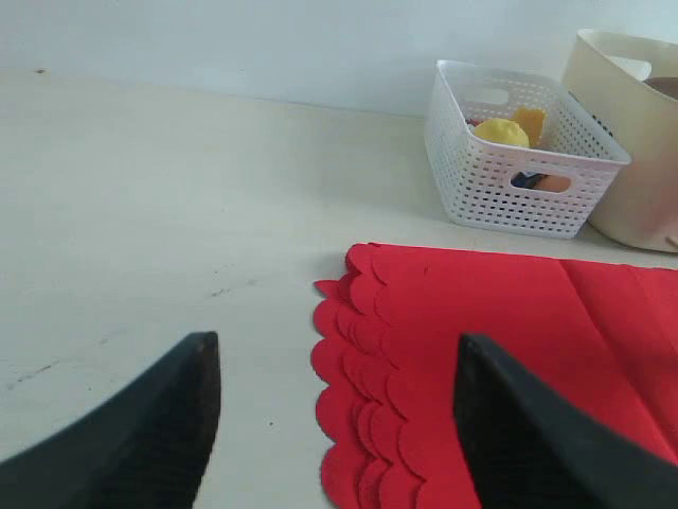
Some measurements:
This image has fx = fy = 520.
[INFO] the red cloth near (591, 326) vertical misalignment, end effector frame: 13.3 centimeters down
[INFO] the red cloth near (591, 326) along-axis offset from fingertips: 24.4 centimeters
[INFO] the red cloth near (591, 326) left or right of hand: right
